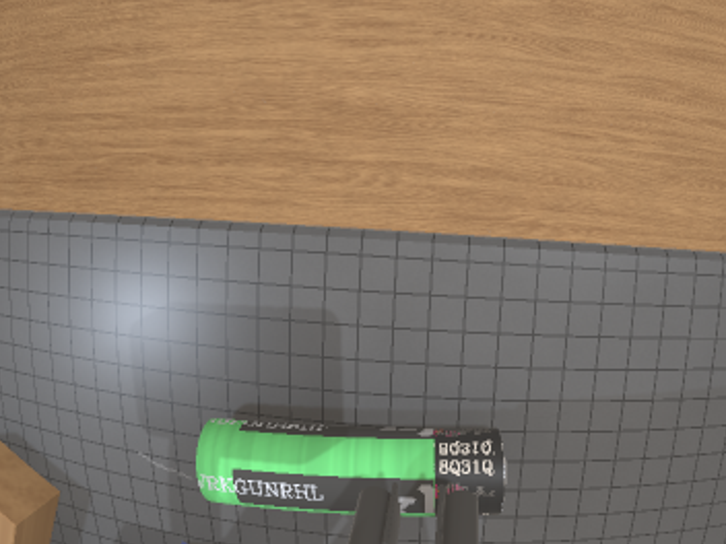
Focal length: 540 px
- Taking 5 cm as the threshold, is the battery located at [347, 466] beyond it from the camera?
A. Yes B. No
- A
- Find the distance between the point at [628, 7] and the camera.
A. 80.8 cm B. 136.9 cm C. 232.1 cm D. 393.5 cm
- A
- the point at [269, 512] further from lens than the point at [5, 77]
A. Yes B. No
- B
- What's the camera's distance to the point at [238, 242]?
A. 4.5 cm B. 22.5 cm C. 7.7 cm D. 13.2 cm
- D
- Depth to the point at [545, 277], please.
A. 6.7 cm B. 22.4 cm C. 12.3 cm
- C
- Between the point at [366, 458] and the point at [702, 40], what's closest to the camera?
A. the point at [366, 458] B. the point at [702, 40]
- A
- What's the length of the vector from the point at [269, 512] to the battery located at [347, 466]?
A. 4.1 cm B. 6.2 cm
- A
